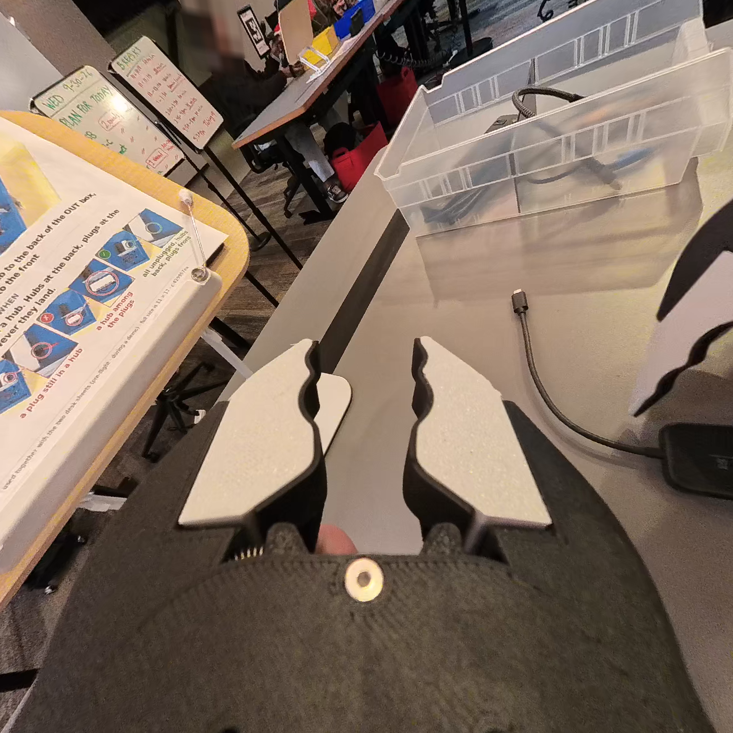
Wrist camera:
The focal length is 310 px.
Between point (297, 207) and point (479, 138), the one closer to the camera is point (479, 138).
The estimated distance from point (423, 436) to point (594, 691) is 5 centimeters.
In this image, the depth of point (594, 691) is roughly 4 centimeters.
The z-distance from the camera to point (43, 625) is 153 centimeters.
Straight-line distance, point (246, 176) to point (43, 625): 520 centimeters.
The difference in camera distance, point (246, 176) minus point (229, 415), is 457 centimeters.
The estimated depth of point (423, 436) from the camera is 8 centimeters.
